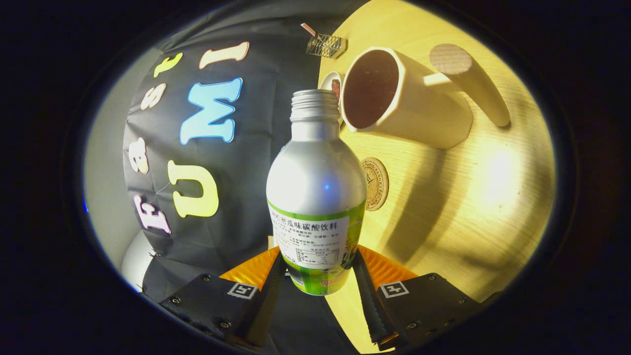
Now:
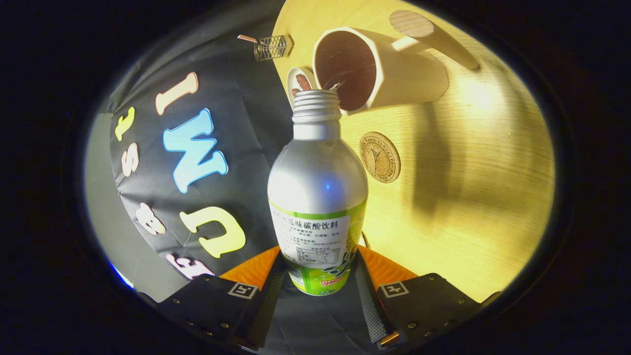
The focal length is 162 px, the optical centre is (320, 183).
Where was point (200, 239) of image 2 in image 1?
[174, 193]
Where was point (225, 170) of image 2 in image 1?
[229, 139]
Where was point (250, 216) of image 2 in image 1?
[231, 190]
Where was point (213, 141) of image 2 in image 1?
[231, 109]
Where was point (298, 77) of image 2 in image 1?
[334, 82]
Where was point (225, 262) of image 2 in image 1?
[187, 224]
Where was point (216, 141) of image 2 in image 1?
[234, 110]
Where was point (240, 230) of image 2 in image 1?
[216, 200]
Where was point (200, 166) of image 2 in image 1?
[209, 126]
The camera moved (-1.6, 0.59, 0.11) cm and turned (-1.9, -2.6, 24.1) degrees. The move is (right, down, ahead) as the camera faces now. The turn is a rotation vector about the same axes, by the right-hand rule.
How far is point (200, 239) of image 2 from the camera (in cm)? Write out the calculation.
Same point in image 1: (174, 193)
Lens distortion: too large to triangulate
Depth by eye ≈ 60.7 cm
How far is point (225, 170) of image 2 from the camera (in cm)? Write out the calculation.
Same point in image 1: (229, 139)
Lens distortion: too large to triangulate
Depth by eye ≈ 59.4 cm
